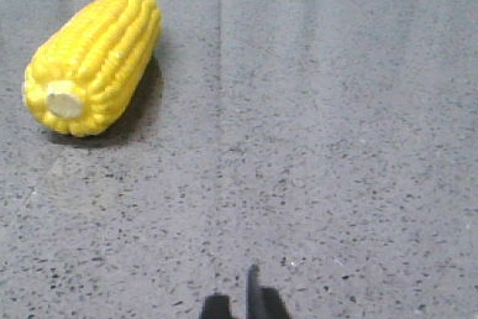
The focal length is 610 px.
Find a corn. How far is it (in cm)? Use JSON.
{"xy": [94, 61], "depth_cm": 28.9}
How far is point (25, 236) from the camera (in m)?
0.243
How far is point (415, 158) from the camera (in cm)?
30.3
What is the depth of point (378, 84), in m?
0.381
